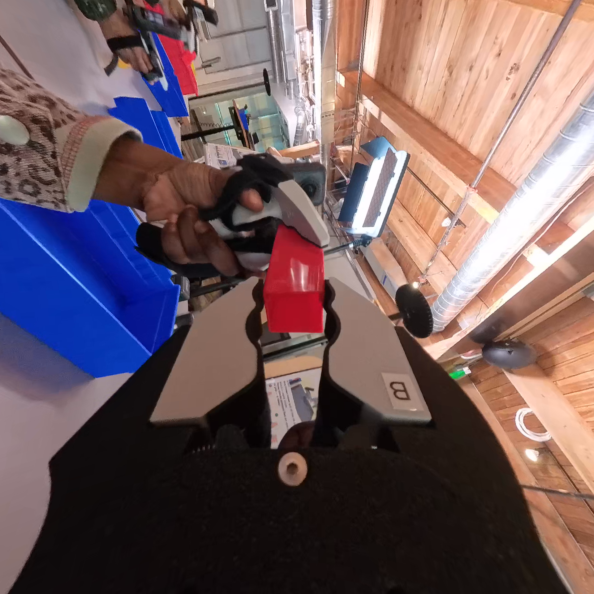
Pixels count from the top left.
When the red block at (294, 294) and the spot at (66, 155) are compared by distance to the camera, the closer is the red block at (294, 294).
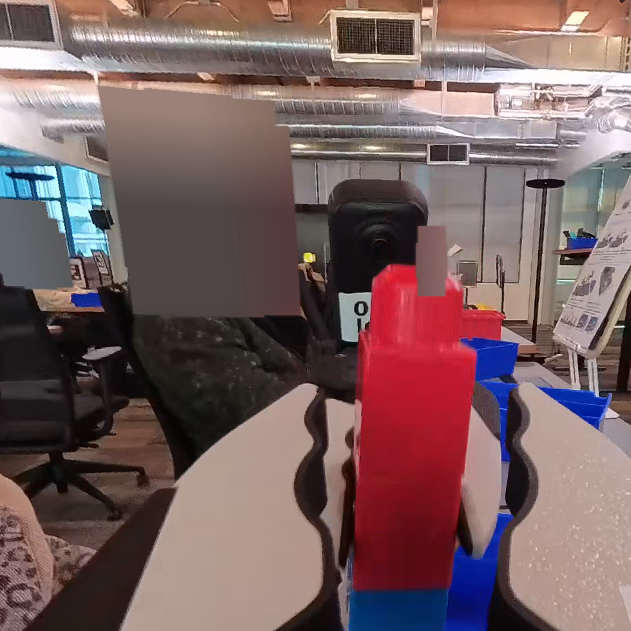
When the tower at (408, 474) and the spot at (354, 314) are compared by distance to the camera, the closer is the tower at (408, 474).
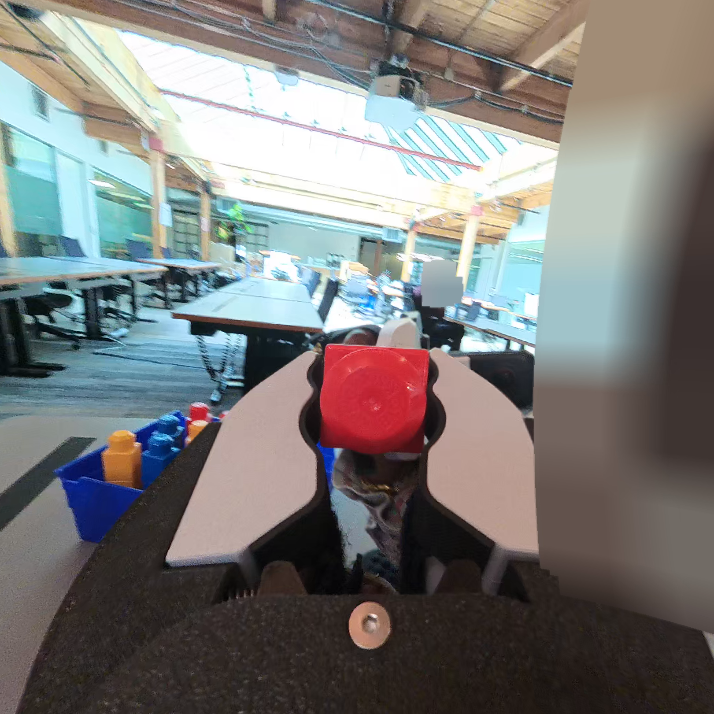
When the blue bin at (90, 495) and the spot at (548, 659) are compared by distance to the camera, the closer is the spot at (548, 659).
